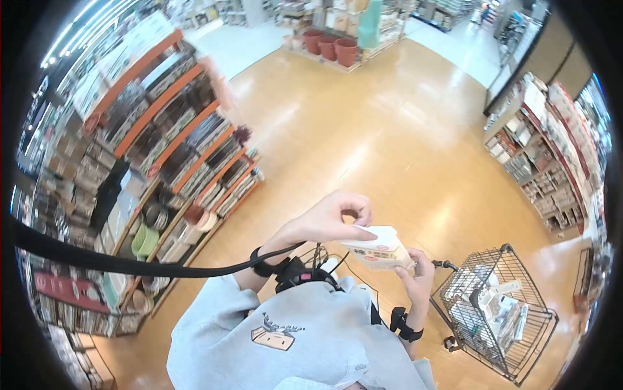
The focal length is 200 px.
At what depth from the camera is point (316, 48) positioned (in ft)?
6.944

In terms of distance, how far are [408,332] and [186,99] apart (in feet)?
3.745

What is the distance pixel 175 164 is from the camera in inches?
34.49

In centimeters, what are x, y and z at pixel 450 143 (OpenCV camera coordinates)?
(137.5, -55.0, 167.1)

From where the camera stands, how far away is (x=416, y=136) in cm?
168.4

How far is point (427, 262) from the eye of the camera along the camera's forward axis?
334mm

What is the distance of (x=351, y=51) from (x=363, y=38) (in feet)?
1.459

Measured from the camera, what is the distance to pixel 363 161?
166.0 cm

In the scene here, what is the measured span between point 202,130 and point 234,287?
3.016ft

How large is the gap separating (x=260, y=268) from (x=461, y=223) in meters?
1.735

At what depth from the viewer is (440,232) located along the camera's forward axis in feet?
4.640

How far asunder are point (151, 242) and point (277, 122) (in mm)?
1594

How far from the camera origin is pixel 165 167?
824mm

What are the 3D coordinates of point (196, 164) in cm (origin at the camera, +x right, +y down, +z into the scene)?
(-67.7, -18.4, 98.1)

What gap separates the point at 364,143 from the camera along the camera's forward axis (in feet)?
5.493

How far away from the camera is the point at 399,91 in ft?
6.417

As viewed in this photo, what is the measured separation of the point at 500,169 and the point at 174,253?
11.216 ft

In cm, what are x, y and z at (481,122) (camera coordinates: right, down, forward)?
(221.1, -99.9, 185.1)
